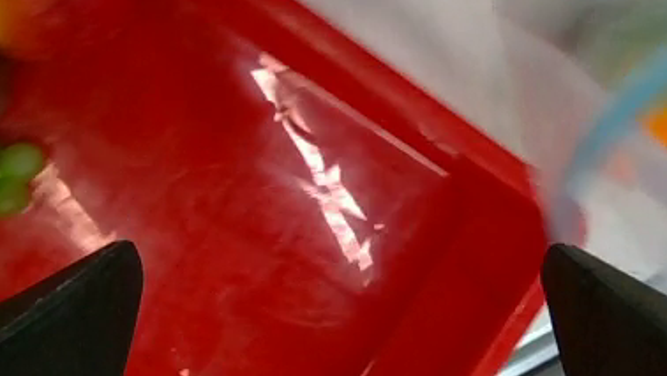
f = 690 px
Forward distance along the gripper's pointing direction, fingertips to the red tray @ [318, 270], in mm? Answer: approximately 116 millimetres
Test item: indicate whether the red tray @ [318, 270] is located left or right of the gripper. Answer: left
